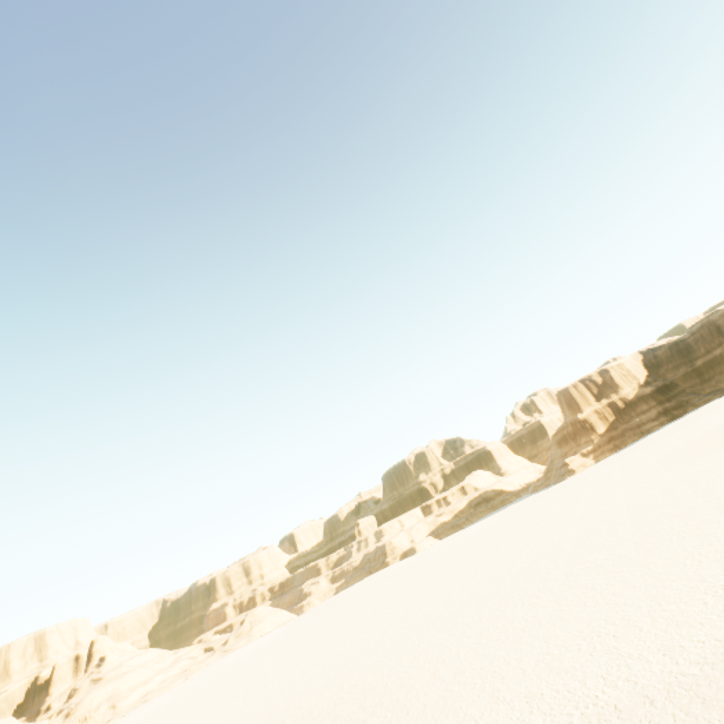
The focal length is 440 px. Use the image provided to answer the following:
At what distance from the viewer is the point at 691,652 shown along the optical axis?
33.1ft

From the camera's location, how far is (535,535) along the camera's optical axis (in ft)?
125

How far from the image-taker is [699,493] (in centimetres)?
2300

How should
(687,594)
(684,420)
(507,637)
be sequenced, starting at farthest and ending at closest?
(684,420) → (507,637) → (687,594)

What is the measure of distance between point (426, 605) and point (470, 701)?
20373 mm

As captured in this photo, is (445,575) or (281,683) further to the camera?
(445,575)

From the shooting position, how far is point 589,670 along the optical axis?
38.5 feet

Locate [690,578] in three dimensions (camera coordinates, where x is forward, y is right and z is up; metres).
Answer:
(13.84, 10.37, -6.77)

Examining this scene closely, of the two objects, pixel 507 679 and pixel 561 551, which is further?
pixel 561 551

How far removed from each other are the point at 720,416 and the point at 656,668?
187 feet

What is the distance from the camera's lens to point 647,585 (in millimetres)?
15112

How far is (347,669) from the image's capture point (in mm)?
26325

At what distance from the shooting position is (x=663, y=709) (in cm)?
880

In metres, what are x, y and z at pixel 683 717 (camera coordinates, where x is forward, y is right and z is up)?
(8.30, 5.99, -6.58)

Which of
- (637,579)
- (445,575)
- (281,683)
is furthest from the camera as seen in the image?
(445,575)

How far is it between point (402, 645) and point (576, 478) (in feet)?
183

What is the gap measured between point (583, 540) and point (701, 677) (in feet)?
62.6

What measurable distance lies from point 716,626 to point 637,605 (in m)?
3.67

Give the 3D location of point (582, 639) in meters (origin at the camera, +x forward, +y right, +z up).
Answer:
(13.78, 6.83, -8.48)

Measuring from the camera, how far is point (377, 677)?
21.4 meters

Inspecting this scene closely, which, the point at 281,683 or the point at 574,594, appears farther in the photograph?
the point at 281,683

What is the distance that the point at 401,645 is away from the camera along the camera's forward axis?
2502 cm

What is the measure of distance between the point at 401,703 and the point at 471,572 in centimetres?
2175
